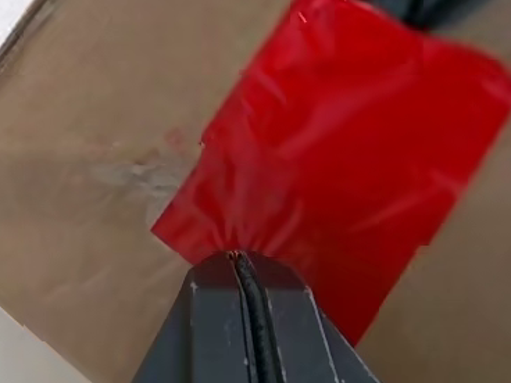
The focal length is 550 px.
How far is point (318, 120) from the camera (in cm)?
10.4
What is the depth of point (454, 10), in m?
0.119
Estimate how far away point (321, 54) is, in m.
0.107
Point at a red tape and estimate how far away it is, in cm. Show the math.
Position in the image: (347, 140)
Edges: (230, 93), (442, 221)
Size in the image = √((442 - 230)² + (221 - 93)²) = 248 px
Physical size ≈ 4.7 cm
Distance = focal length × physical size / size in the image = 550 × 4.7 / 248 = 10.4 cm
